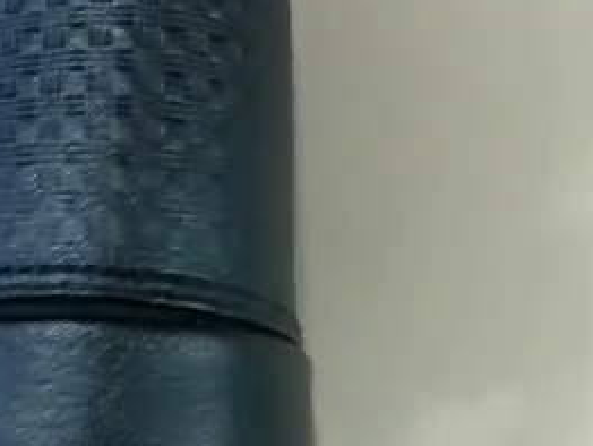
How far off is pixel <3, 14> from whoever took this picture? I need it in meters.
0.098
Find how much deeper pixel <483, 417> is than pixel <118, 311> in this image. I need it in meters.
0.104
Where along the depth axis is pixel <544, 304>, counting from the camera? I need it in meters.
0.185
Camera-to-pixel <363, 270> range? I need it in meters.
0.179
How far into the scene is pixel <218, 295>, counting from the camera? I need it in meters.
0.099
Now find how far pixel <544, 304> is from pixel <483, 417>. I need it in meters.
0.034
